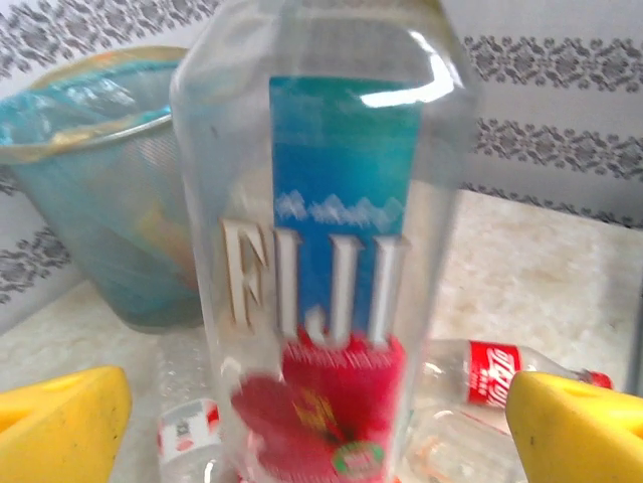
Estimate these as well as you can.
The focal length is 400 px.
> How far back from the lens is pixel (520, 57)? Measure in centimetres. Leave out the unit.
61.4
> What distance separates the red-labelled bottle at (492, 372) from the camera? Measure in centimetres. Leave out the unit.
36.9
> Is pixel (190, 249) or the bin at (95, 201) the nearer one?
bin at (95, 201)
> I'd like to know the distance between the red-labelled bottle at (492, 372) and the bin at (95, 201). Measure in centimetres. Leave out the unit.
41.7
